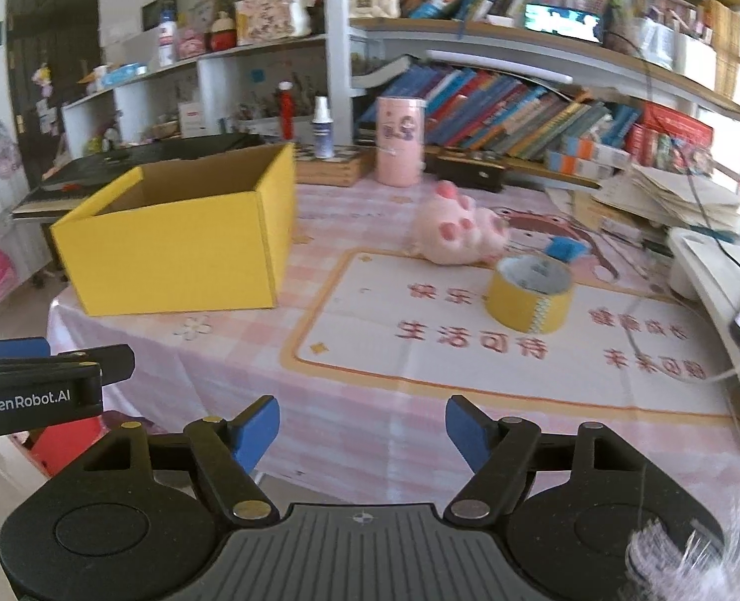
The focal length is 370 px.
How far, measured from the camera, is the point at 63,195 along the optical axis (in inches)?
30.34

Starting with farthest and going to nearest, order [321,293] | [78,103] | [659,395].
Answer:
[78,103]
[321,293]
[659,395]

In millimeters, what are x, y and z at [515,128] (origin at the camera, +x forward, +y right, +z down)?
(700, 316, -372)

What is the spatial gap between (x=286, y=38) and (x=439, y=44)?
354mm

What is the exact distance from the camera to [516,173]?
0.69 meters

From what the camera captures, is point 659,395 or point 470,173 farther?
point 470,173

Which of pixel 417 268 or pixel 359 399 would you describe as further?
pixel 417 268

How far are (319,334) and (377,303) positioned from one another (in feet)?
0.22

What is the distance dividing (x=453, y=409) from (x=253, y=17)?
0.86 metres

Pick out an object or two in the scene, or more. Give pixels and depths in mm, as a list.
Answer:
- printed mat (498, 331): 320 mm
- bookshelf (523, 117): 676 mm
- open-topped yellow cardboard box (175, 246): 297 mm
- spray bottle (321, 127): 607 mm
- pink tumbler (399, 139): 593 mm
- yellow tape roll (530, 294): 297 mm

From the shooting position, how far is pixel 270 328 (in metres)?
0.32

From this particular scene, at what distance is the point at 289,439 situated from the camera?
0.31 meters

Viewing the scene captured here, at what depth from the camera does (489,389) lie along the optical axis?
0.27 m

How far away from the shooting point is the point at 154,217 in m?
0.28

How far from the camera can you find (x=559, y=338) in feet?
1.02

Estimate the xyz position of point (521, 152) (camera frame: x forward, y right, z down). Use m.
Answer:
(0.716, 0.330, -0.322)

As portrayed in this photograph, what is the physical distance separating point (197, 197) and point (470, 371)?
426mm

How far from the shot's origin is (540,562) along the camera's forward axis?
4.0 centimetres
